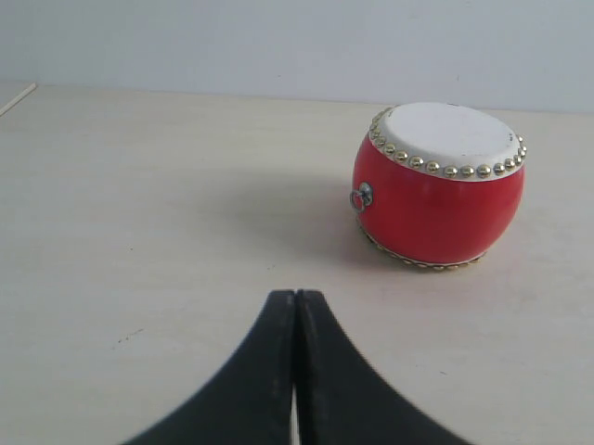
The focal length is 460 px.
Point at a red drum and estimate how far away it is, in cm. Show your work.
Position in the image: (438, 173)
Opposite edges: (354, 172), (520, 199)
Apparent size = sqrt((520 - 354)^2 + (199 - 172)^2) = 168 px
Physical size ≈ 13.1 cm
Depth = focal length * physical size / apparent size = 460 * 13.1 / 168 = 35.9 cm
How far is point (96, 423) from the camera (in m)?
0.273
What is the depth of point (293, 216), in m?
0.448
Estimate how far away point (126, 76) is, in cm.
67.6
